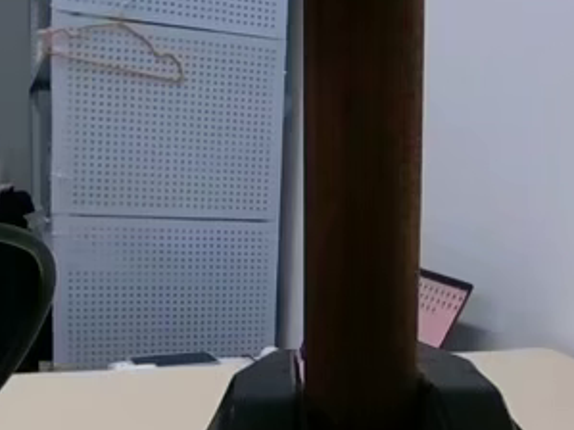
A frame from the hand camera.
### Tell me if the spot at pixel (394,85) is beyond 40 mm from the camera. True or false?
true

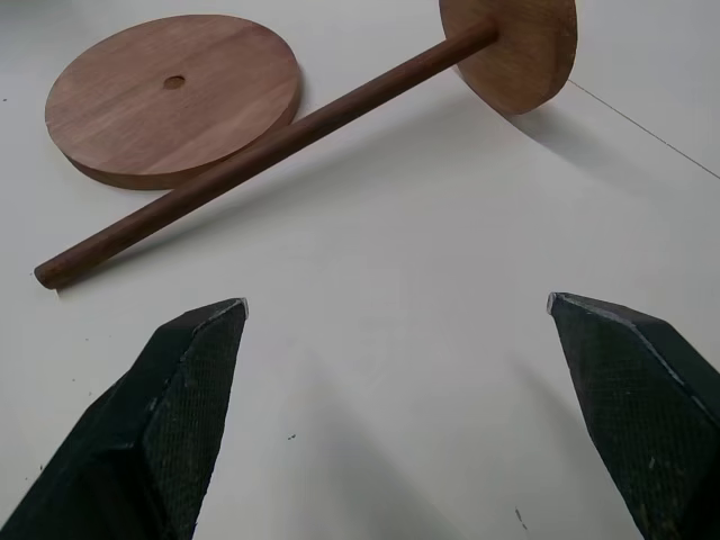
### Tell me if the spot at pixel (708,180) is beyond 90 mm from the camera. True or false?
true

